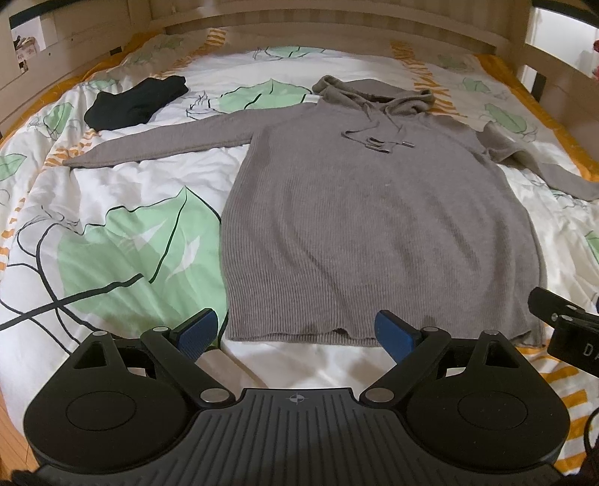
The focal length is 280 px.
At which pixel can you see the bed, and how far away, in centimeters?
(149, 179), 37.7 centimeters

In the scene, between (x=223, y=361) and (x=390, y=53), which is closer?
(x=223, y=361)

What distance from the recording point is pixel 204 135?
0.44 meters

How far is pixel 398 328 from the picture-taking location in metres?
0.11

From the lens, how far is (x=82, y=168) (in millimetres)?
421

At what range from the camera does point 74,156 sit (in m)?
0.47

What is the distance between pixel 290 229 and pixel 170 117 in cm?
45.6

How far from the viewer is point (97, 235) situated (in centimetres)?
23.7

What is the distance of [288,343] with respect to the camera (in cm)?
21.6

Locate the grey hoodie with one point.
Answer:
[374, 224]

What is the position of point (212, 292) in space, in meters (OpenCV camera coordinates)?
(-0.079, 0.040, 0.254)

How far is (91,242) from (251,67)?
0.73m

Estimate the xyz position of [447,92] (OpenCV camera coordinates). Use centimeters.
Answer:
(42.2, -43.8, 59.3)

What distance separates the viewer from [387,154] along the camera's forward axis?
386mm

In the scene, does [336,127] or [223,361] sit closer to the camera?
[223,361]

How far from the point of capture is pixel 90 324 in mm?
145

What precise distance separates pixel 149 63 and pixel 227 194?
2.949 ft

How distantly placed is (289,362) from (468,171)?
15.12 inches

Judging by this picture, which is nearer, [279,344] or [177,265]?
[279,344]
